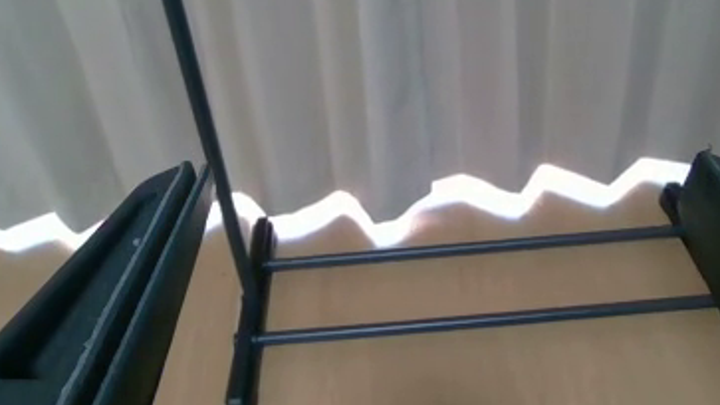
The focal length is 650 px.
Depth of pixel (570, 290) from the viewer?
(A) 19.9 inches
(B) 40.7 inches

B

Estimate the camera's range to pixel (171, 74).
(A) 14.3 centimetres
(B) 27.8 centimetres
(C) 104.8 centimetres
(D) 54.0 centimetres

C

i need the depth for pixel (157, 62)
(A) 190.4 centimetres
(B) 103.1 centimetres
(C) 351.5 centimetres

B

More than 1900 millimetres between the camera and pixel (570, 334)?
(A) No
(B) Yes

A

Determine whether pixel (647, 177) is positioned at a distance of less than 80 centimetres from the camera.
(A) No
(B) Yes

A

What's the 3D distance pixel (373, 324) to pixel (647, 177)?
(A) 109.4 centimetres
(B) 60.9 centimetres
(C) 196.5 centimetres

B

